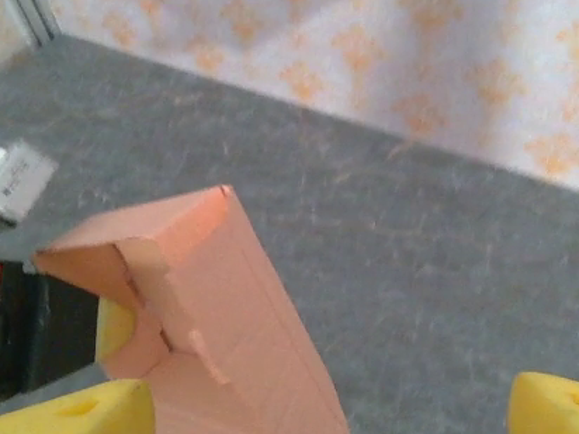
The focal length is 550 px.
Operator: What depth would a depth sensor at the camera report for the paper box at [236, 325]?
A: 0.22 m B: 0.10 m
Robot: A
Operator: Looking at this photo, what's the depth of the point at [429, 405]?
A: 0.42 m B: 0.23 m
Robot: A
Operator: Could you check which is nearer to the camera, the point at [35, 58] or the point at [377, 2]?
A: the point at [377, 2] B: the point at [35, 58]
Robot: A
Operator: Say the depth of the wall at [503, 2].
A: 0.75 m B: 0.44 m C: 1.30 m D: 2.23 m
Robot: B
